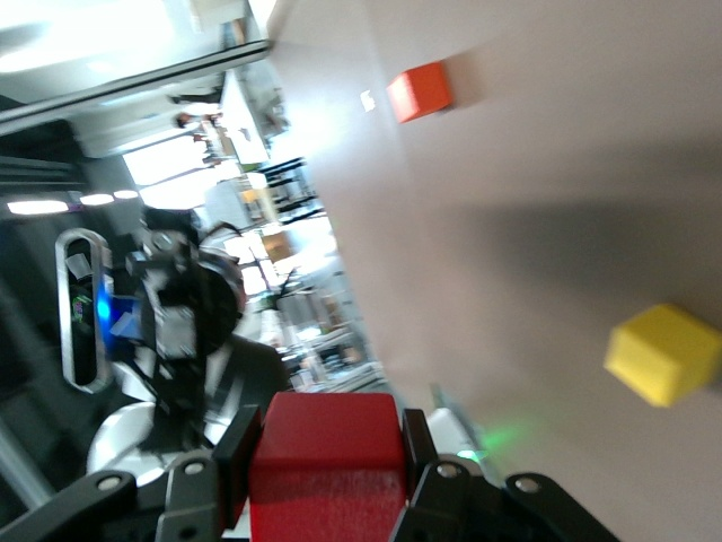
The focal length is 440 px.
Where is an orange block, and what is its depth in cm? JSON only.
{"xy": [420, 93], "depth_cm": 48.2}
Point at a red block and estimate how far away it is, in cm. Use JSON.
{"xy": [327, 482], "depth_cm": 12.9}
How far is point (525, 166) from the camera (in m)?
0.42
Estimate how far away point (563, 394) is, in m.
0.52
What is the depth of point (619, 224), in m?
0.35
